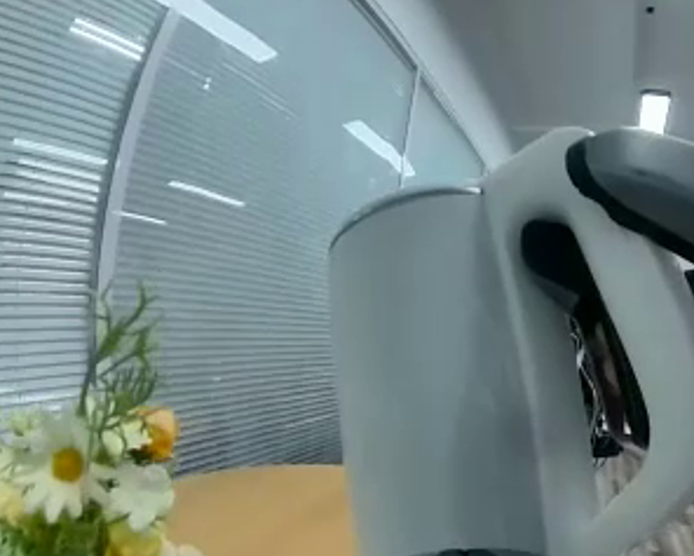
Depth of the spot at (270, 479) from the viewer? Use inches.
28.7 in

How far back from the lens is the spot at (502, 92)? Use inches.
107.6 in

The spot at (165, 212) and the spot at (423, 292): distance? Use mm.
852 mm

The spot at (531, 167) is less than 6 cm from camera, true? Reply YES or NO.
NO

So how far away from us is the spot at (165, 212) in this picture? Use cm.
84.8 cm

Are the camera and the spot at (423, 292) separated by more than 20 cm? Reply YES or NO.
NO

